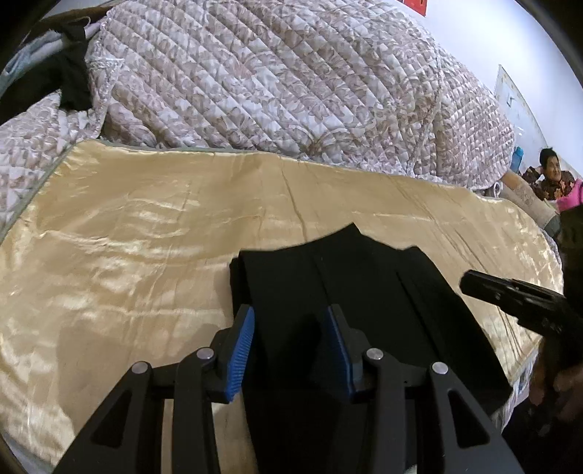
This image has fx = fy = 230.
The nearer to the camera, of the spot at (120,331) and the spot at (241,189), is the spot at (120,331).
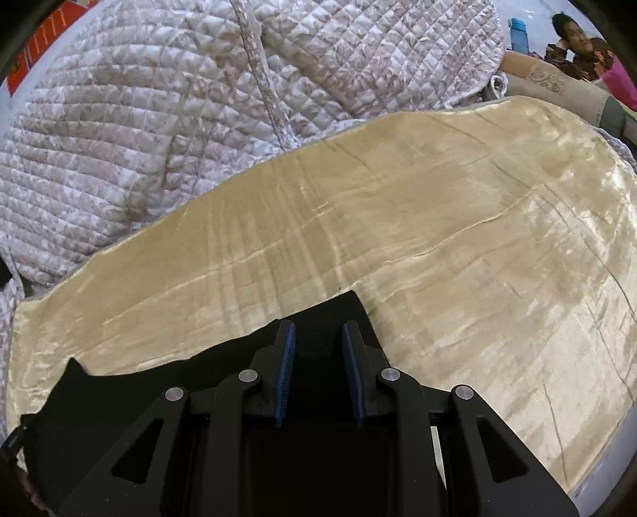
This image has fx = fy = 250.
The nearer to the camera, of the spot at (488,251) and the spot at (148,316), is the spot at (488,251).
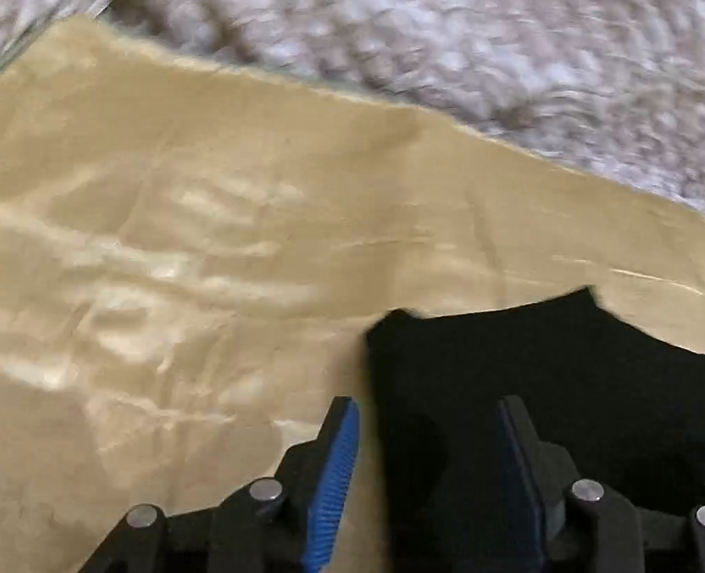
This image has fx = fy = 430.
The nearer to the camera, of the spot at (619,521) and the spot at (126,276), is the spot at (619,521).
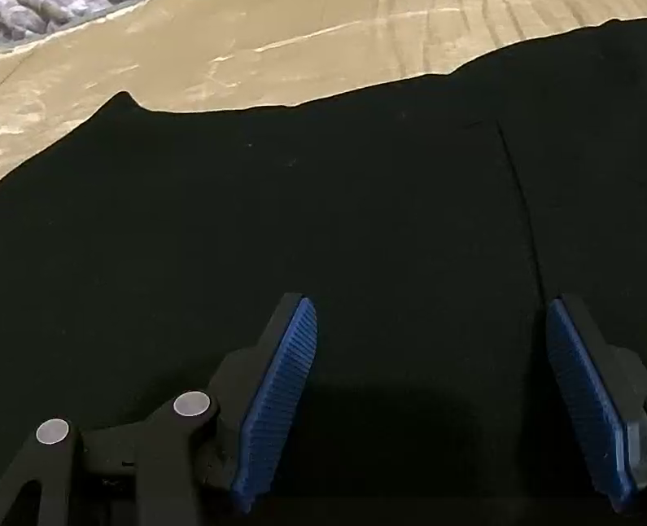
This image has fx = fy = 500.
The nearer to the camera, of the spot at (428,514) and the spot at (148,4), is the spot at (428,514).
